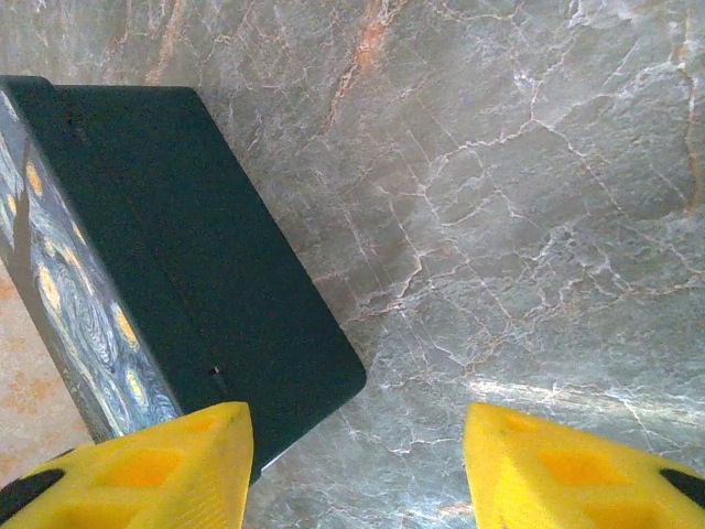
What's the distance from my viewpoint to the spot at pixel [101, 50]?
Maybe 25 centimetres.
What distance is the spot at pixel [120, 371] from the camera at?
Somewhere near 16 centimetres.
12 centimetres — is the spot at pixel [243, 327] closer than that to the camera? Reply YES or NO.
NO.
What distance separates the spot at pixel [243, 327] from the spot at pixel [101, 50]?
About 21 centimetres, straight-line.
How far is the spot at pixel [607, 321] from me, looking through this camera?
It's 12 centimetres away.
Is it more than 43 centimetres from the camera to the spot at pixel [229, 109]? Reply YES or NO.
NO.
